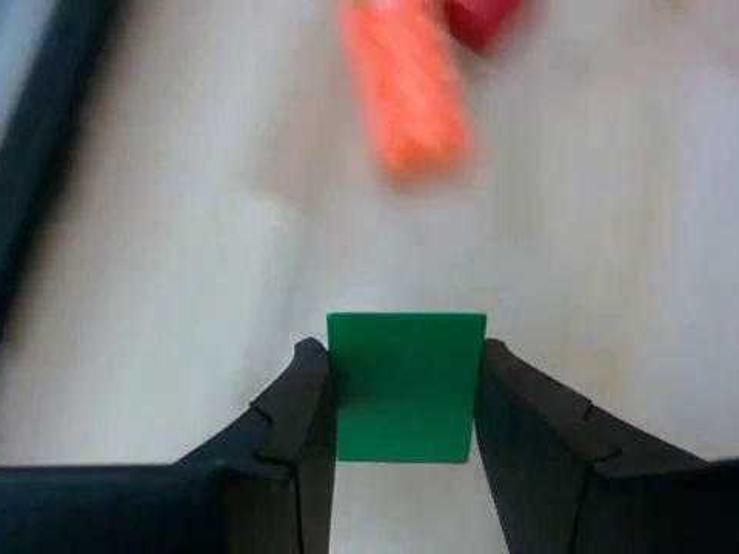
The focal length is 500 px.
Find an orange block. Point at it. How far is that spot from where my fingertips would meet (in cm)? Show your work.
Where the fingertips would meet: pixel (401, 369), depth ≈ 11.0 cm
Orange block: pixel (397, 43), depth ≈ 16.9 cm
Ahead = object depth - fingertip depth = 16.9 - 11.0 = 5.9 cm
Right of the fingertips ≈ 0.4 cm
Down from the fingertips ≈ -10.0 cm
Total distance = sqrt(ahead^2 + right^2 + down^2) = sqrt(5.9^2 + 0.4^2 + (-10.0)^2) = 11.6 cm
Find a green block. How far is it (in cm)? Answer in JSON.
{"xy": [404, 354], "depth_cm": 9.6}
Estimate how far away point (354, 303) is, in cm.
17.9
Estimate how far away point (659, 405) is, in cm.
16.8
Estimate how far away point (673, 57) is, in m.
0.185
